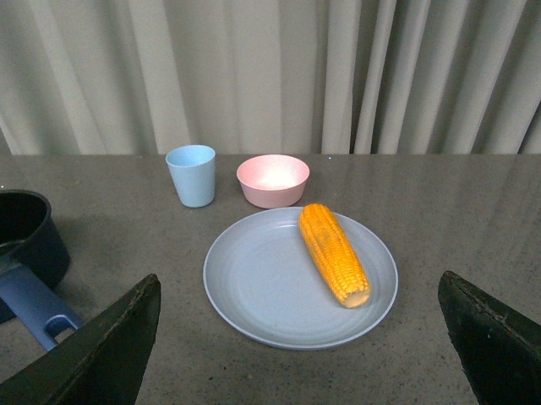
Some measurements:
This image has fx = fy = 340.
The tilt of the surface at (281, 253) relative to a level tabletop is 1 degree.
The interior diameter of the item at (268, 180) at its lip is 0.105 meters.
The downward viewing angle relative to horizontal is 33 degrees.
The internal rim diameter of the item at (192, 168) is 0.069 meters.
